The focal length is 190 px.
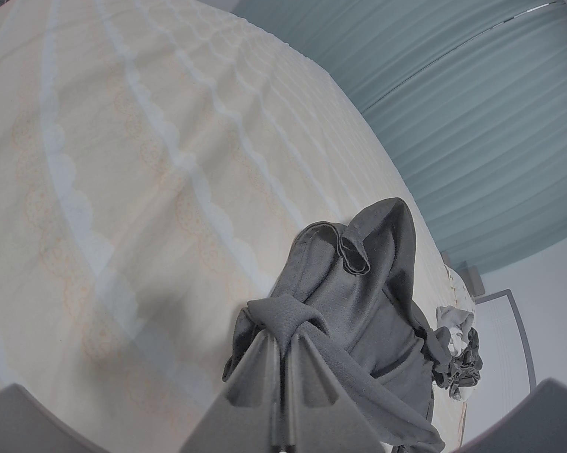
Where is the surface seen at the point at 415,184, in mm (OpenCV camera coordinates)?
(1003, -327, 1278)

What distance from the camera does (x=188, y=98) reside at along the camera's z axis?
0.144 m

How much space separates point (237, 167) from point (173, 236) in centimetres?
8.1

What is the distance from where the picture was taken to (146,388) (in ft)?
0.192

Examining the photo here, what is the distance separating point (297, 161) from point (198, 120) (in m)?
0.121

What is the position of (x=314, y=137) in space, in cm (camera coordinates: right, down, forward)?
(5.0, -14.4, 29.6)

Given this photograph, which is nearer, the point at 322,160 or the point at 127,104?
the point at 127,104

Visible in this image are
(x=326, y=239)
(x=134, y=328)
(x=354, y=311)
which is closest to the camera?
(x=134, y=328)

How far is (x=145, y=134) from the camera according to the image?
0.355 ft

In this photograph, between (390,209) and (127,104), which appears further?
(390,209)

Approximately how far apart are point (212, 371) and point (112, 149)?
0.143m

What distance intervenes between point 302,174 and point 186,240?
15.7 centimetres

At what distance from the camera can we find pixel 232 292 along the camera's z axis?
0.361 feet

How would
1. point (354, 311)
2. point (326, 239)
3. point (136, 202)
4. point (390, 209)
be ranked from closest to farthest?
point (136, 202), point (354, 311), point (326, 239), point (390, 209)

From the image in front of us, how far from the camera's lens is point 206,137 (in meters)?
0.142

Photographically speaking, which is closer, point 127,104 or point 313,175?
point 127,104

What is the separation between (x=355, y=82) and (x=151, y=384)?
168.0 cm

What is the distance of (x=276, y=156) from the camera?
7.87 inches

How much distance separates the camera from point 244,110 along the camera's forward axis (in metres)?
0.192

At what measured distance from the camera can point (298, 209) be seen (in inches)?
7.46

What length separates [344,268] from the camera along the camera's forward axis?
0.569ft

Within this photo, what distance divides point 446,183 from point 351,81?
102.3 cm

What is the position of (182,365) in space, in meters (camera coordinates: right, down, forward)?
(-0.050, 0.068, 0.075)
